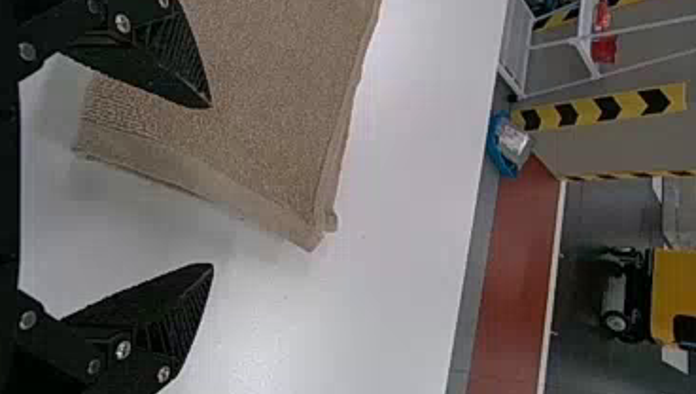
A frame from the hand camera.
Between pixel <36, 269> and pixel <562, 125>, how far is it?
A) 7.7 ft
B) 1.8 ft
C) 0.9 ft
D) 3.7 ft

A) 7.7 ft

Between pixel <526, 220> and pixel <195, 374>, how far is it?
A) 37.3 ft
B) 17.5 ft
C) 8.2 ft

C) 8.2 ft

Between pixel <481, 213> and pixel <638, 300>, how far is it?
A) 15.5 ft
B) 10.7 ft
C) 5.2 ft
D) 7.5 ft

D) 7.5 ft

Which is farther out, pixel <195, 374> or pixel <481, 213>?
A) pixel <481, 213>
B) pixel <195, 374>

A) pixel <481, 213>

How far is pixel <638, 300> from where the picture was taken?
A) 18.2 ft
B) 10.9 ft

B) 10.9 ft

